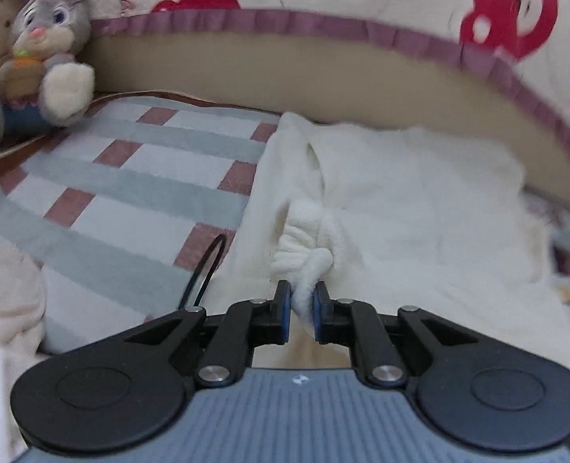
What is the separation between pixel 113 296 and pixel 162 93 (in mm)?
462

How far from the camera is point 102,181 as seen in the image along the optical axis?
38.3cm

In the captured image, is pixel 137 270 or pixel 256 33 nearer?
pixel 137 270

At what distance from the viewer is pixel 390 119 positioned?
1.591ft

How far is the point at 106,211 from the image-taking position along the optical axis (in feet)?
1.14

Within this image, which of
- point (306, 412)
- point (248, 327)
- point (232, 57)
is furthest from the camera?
point (232, 57)

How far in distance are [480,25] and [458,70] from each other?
0.09 m

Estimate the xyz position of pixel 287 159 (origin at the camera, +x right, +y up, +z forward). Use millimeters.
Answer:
(3, 104, 423)

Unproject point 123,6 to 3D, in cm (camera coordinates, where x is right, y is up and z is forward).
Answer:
(-32.9, 44.2, 39.6)

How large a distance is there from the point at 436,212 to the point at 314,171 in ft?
0.60

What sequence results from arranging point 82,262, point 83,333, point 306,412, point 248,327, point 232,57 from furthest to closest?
1. point 232,57
2. point 82,262
3. point 83,333
4. point 248,327
5. point 306,412

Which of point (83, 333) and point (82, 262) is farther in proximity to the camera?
point (82, 262)

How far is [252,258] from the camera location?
0.31 m

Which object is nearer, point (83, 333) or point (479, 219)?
point (83, 333)

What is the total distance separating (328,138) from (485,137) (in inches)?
12.01

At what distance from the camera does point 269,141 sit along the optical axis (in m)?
0.45

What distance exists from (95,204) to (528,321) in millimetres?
609

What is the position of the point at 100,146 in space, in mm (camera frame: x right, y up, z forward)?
(-325, 145, 436)

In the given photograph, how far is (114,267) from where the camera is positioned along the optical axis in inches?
11.64

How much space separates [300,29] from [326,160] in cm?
22.3

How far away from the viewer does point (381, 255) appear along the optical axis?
1.100 feet

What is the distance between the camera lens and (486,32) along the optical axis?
302 mm

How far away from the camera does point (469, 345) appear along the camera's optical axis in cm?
6.6
